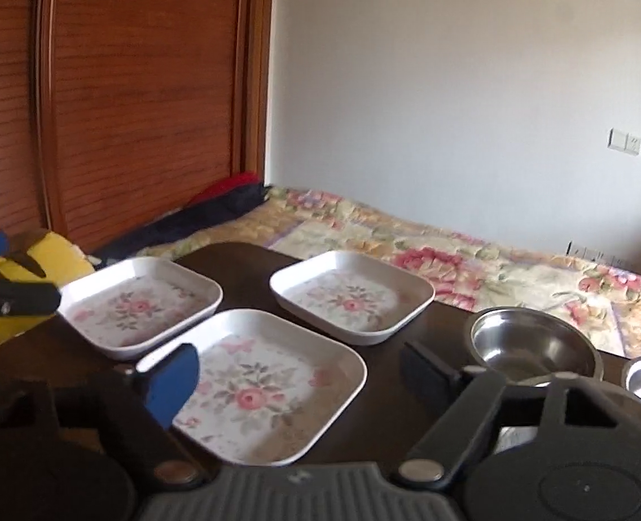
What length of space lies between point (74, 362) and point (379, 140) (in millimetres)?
2003

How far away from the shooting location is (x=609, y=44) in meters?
1.39

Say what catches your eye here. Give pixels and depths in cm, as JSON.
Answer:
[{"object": "plate", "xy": [262, 392], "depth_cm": 30.1}]

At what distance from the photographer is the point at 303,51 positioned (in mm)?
2094

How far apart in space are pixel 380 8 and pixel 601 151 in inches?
50.78

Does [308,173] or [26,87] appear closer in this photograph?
[26,87]

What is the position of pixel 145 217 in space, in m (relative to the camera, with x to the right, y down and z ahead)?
(-0.467, -0.114, 1.052)

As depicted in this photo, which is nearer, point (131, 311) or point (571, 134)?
point (131, 311)

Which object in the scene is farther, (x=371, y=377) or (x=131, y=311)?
(x=131, y=311)

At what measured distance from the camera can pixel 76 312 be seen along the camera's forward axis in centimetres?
35.6

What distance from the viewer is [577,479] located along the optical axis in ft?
0.16

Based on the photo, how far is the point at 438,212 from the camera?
6.882 ft

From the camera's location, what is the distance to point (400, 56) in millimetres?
1886

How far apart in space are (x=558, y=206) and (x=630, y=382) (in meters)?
1.80

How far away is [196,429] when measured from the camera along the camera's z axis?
25.2 centimetres

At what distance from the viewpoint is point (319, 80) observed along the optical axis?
2117mm

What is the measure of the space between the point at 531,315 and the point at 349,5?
205.4cm

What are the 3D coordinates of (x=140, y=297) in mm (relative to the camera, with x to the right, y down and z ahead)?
(-183, 39, 399)
